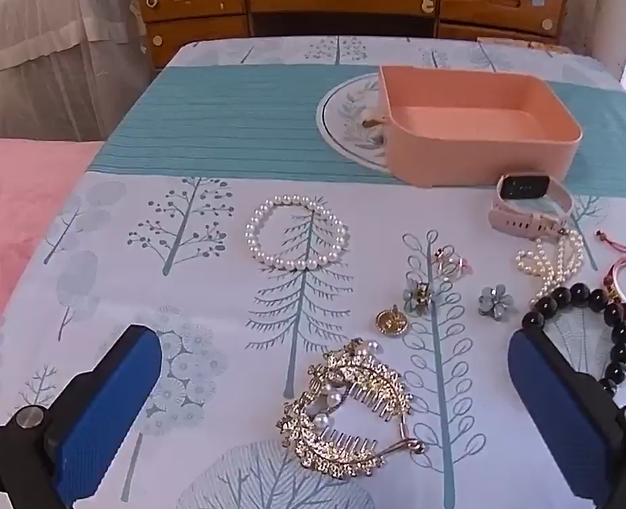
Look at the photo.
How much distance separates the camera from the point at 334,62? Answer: 19.2 in
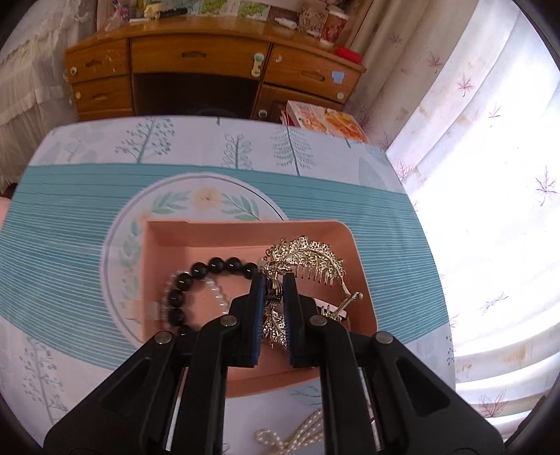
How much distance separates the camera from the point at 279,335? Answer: 4.9 in
